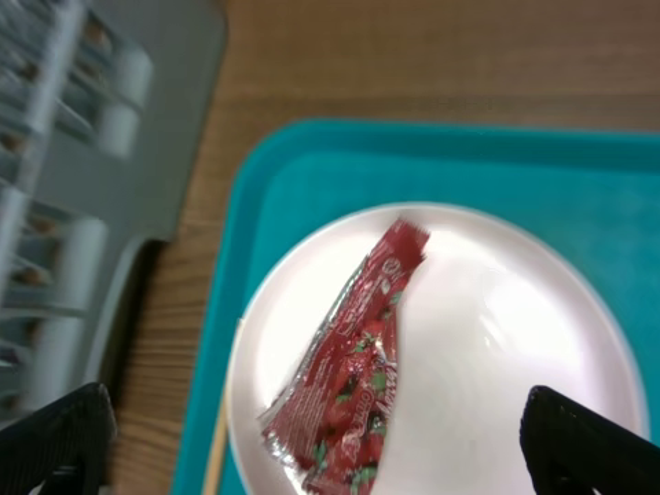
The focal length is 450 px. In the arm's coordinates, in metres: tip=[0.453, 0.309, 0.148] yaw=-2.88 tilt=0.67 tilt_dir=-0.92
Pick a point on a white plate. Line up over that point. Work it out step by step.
White plate: pixel (509, 329)
Spot straight below the gripper: (393, 363)
Gap right in the image ≈ 0.055 m
Gap up in the image ≈ 0.017 m
Image right, in the arm's axes = (cos(yaw), sin(yaw)) = (cos(-2.88), sin(-2.88)) = (-0.966, -0.259)
Image up, in the arm's axes = (-sin(yaw), cos(yaw)) = (0.259, -0.966)
Move = gap right × image right + gap up × image up = 0.055 × (-0.966, -0.259) + 0.017 × (0.259, -0.966) = (-0.049, -0.031) m
Target = tip + move = (0.453, 0.309) + (-0.049, -0.031) = (0.404, 0.278) m
Length of the move = √((-0.049)² + (-0.031)²) = 0.058 m
Lined up to begin with (within 0.02 m)? 0.058 ≥ 0.02, so no
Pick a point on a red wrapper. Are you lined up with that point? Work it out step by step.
Red wrapper: pixel (326, 417)
Spot straight below the gripper: (393, 363)
Gap right in the image ≈ -0.032 m
Gap up in the image ≈ -0.027 m
Image right, in the arm's axes = (cos(yaw), sin(yaw)) = (cos(-2.88), sin(-2.88)) = (-0.966, -0.259)
Image up, in the arm's axes = (-sin(yaw), cos(yaw)) = (0.259, -0.966)
Move = gap right × image right + gap up × image up = -0.032 × (-0.966, -0.259) + (-0.027) × (0.259, -0.966) = (0.024, 0.034) m
Target = tip + move = (0.453, 0.309) + (0.024, 0.034) = (0.477, 0.343) m
Length of the move = √(0.024² + 0.034²) = 0.042 m
Lined up (within 0.02 m)? 0.042 ≥ 0.02, so no
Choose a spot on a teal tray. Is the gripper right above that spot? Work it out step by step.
Teal tray: pixel (638, 201)
Spot straight below the gripper: (393, 363)
Gap right in the image ≈ 0.118 m
Gap up in the image ≈ 0.078 m
Image right, in the arm's axes = (cos(yaw), sin(yaw)) = (cos(-2.88), sin(-2.88)) = (-0.966, -0.259)
Image up, in the arm's axes = (-sin(yaw), cos(yaw)) = (0.259, -0.966)
Move = gap right × image right + gap up × image up = 0.118 × (-0.966, -0.259) + 0.078 × (0.259, -0.966) = (-0.094, -0.106) m
Target = tip + move = (0.453, 0.309) + (-0.094, -0.106) = (0.359, 0.203) m
Length of the move = √((-0.094)² + (-0.106)²) = 0.142 m
Lined up (within 0.02 m)? 0.142 ≥ 0.02, so no
